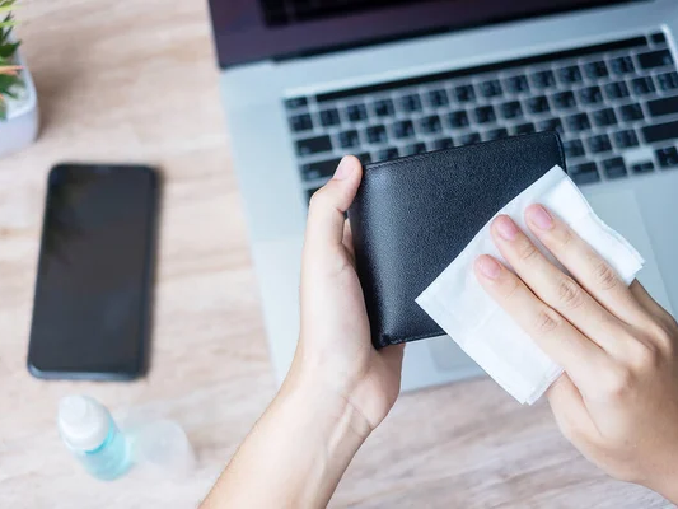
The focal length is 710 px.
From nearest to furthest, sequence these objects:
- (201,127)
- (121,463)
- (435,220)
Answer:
1. (435,220)
2. (121,463)
3. (201,127)

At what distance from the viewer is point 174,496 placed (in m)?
0.59

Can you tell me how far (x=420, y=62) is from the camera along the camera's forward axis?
684 mm

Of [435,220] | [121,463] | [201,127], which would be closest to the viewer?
[435,220]

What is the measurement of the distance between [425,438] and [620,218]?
0.27 metres

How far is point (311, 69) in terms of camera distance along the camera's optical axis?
0.67 meters

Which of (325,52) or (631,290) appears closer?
(631,290)

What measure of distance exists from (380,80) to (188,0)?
22 centimetres

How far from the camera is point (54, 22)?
71cm

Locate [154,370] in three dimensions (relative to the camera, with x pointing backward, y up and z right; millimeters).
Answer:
(-621, -102, -162)

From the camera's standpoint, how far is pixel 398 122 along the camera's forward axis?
0.66m

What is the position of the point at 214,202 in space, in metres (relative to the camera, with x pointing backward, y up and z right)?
(-0.67, 0.05, -0.12)

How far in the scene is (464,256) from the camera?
49cm

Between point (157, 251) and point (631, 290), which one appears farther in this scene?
point (157, 251)

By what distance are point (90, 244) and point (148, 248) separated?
0.05 meters

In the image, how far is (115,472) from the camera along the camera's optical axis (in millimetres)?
584

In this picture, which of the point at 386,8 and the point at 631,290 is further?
the point at 386,8

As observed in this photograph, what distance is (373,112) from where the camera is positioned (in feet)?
2.17

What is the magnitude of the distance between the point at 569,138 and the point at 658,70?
0.12 metres

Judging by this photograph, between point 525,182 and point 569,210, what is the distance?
3 centimetres

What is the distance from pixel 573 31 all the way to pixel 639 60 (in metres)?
0.07

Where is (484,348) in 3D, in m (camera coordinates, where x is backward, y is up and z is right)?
(-0.49, -0.06, 0.10)

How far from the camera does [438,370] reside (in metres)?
0.61
